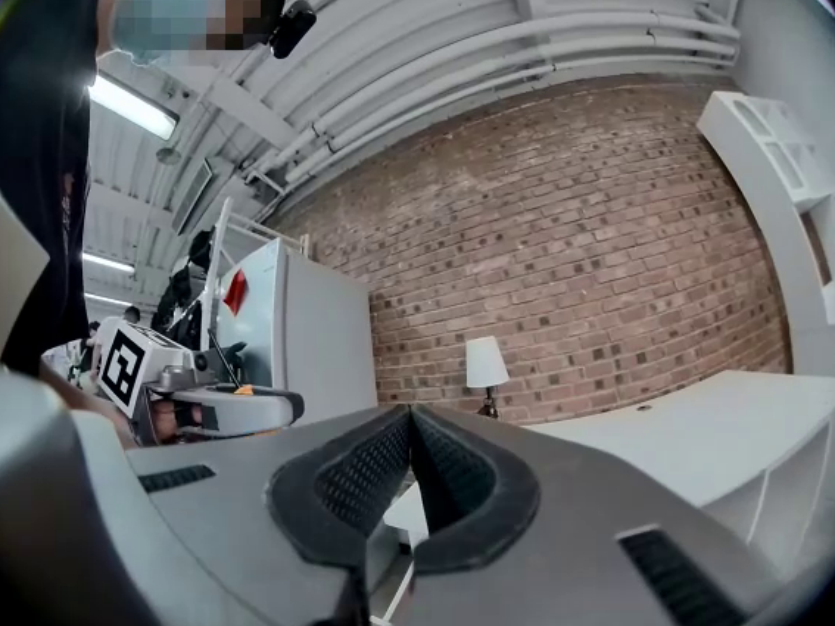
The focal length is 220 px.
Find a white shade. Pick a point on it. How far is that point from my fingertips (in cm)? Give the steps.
Where the fingertips would meet: pixel (393, 397), depth ≈ 10.7 cm
White shade: pixel (485, 361), depth ≈ 76.6 cm
Ahead = object depth - fingertip depth = 76.6 - 10.7 = 65.9 cm
Right of the fingertips ≈ 29.3 cm
Down from the fingertips ≈ 19.8 cm
Straight-line distance = sqrt(ahead^2 + right^2 + down^2) = sqrt(65.9^2 + 29.3^2 + 19.8^2) = 74.8 cm
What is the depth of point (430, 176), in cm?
126.4
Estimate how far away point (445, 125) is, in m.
1.32
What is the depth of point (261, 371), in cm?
61.2
